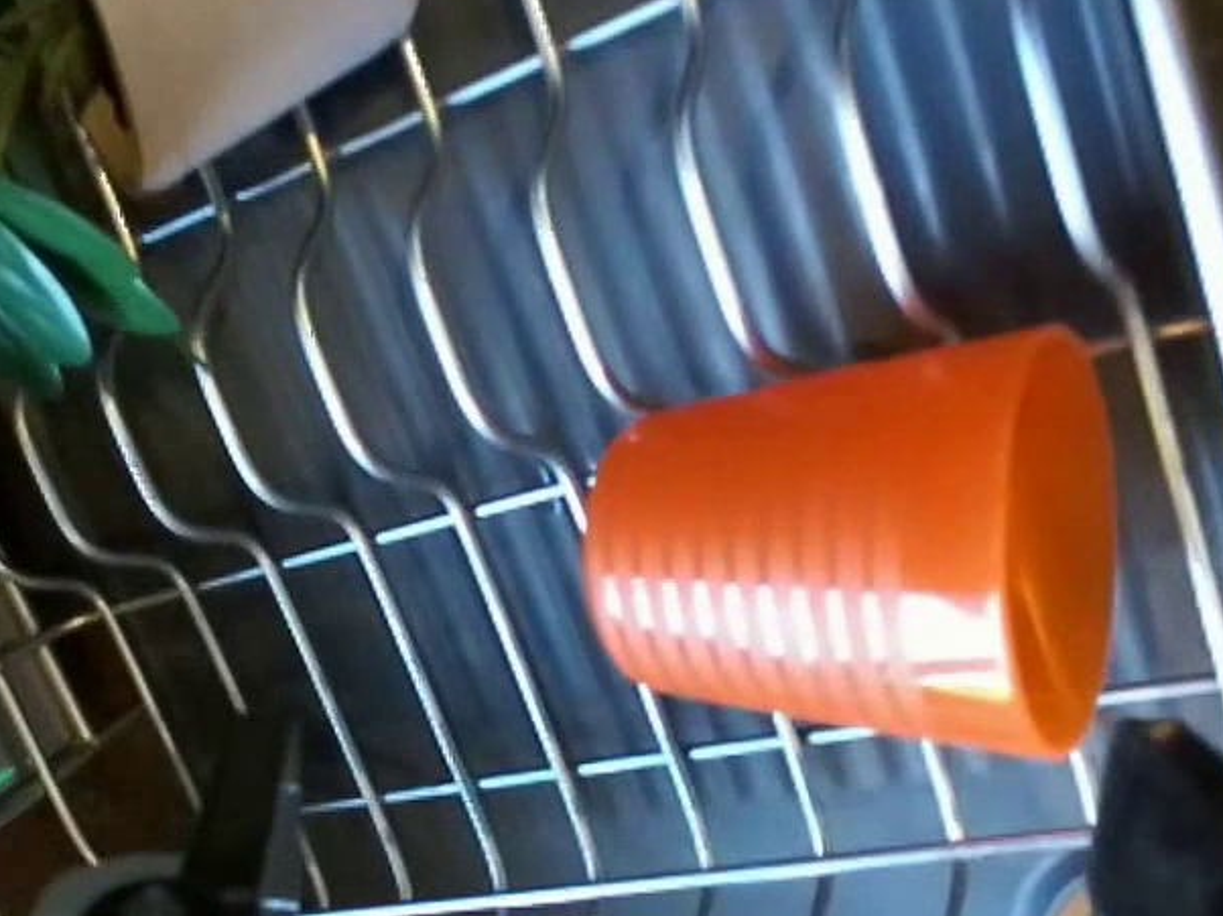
The orange cup is placed, relative to the potted plant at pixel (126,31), to the right in this shot.
In image terms, the vertical direction the potted plant must move to reach the orange cup is down.
